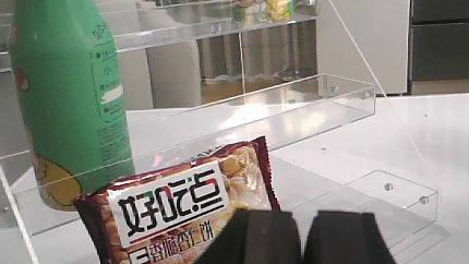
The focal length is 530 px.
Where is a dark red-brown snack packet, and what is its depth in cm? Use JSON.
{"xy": [149, 222], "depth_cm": 34.9}
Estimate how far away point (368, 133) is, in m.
0.78
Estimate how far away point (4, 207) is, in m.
0.34
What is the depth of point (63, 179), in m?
0.36
